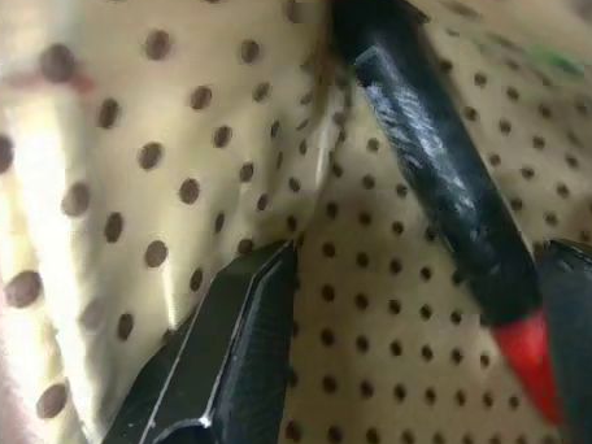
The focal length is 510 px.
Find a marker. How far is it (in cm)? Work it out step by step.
Position in the image: (436, 178)
Opposite edges: (426, 214), (491, 180)
Span in the image = √((491 - 426)² + (214 - 180)²) = 73 px
True span ≈ 1.7 cm
Distance from the camera = focal length × true span / span in the image = 510 × 1.7 / 73 = 11.9 cm
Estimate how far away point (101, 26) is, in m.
0.061
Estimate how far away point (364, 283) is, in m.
0.120
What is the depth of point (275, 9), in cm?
8.4
